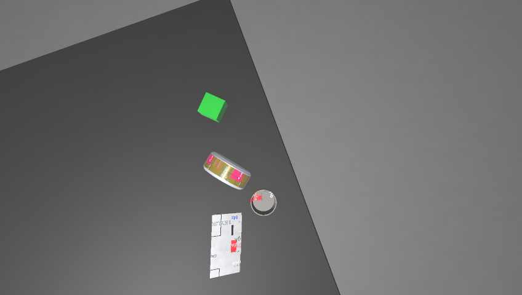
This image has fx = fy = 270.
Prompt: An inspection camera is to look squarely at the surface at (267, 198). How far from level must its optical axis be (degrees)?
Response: 90

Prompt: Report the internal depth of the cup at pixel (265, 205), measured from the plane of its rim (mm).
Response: 33

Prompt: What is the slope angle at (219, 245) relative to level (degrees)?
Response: 33

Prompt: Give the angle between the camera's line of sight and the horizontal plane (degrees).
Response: 86

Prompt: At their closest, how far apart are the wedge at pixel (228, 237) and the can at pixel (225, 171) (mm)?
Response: 54

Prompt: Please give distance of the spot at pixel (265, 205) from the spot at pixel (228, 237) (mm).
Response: 93

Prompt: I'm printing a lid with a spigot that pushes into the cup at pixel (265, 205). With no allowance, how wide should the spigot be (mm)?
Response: 45

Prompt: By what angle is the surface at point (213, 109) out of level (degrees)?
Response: 0

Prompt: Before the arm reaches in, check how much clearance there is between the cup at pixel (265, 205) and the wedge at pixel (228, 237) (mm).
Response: 26

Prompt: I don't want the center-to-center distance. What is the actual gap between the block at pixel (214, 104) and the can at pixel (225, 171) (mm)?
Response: 61

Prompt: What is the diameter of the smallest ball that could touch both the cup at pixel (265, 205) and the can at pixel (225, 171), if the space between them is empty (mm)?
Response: 22

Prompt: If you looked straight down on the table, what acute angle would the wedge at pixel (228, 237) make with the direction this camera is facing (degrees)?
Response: 6

